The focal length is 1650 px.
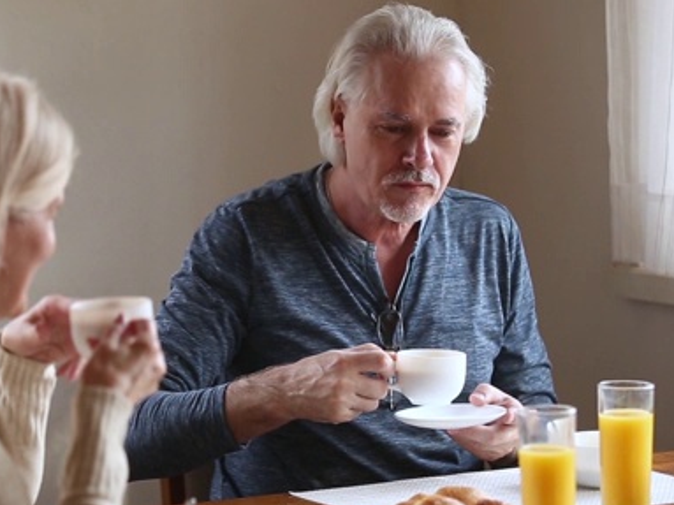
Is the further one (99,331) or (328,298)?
(328,298)

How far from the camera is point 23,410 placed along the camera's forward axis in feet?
6.22

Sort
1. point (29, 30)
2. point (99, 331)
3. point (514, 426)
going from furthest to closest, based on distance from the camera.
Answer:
point (29, 30) > point (514, 426) > point (99, 331)

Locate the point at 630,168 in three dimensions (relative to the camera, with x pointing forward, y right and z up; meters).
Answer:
(3.35, 0.59, 0.17)

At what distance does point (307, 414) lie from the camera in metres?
2.41

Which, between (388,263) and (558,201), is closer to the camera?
(388,263)

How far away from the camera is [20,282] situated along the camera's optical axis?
165cm

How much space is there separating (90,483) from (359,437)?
1.15 meters

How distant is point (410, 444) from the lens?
8.79 feet

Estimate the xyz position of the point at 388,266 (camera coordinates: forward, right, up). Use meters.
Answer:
(2.81, 0.09, -0.02)

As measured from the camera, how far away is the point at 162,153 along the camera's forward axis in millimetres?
3581

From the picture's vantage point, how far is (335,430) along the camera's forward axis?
8.71ft

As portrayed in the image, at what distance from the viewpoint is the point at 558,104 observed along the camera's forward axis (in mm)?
3665

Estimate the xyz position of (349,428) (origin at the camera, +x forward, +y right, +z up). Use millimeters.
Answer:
(2654, 20, -283)

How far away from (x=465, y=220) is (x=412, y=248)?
14 centimetres

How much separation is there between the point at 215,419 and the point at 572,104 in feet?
4.74

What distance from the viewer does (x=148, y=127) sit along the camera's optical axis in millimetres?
3559

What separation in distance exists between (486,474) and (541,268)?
138 centimetres

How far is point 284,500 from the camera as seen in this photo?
222 cm

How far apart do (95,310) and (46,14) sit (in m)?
1.77

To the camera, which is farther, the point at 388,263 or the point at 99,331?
the point at 388,263

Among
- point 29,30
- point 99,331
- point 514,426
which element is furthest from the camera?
point 29,30

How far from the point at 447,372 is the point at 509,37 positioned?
1656 mm
